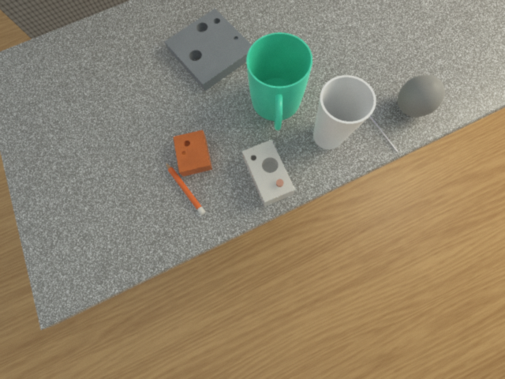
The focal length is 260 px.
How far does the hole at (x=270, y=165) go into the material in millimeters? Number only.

18

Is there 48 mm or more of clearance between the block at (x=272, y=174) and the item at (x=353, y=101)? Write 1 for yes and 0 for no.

1

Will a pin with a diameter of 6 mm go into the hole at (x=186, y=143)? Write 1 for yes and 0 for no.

1

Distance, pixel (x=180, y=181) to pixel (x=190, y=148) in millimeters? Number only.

60

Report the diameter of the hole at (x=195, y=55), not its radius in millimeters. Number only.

25

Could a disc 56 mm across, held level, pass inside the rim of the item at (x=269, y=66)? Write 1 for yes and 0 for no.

1

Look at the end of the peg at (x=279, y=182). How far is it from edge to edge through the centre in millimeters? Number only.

11

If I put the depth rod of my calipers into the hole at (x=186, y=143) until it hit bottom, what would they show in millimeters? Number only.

8

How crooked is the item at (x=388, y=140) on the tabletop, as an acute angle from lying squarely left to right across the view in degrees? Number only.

60

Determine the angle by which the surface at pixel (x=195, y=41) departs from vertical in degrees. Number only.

90

